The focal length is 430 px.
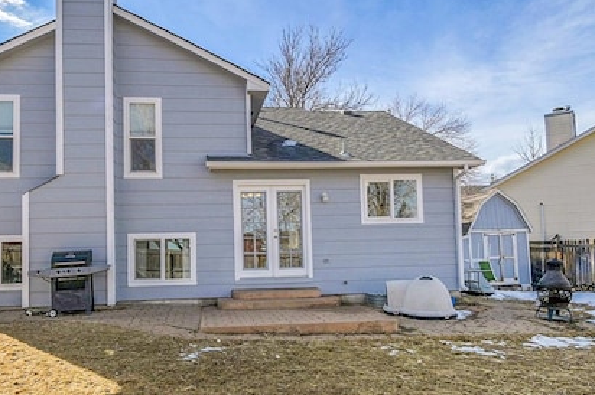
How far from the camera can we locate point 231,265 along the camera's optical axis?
867 centimetres

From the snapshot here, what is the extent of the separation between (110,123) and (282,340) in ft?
17.6

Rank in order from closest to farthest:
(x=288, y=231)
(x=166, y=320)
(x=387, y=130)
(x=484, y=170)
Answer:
1. (x=166, y=320)
2. (x=288, y=231)
3. (x=387, y=130)
4. (x=484, y=170)

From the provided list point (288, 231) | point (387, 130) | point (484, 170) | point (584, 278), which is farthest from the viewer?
point (484, 170)

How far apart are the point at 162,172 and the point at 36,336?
4.07 metres

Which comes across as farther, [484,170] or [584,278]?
[484,170]

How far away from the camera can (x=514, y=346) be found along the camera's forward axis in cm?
613

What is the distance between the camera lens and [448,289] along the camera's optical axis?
9533 millimetres

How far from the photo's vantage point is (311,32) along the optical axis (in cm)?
2307

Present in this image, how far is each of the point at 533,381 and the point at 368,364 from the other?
5.35 feet

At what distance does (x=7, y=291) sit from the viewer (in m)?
7.64

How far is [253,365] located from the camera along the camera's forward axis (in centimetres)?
469

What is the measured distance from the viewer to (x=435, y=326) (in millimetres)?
7203

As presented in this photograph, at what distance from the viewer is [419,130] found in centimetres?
1132

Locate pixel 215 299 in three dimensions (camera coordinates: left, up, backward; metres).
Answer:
(1.68, -2.08, -8.48)

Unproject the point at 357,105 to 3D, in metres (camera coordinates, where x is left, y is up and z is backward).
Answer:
(-3.02, 4.78, -23.61)

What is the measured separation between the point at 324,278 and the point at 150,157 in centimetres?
441

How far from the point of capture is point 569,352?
5916mm

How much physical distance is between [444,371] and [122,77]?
7.87 metres

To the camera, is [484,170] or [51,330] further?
[484,170]

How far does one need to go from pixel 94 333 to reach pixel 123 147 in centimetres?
410

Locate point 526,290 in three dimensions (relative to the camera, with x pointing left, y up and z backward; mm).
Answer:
(-6469, -2713, -13047)

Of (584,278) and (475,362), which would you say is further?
(584,278)
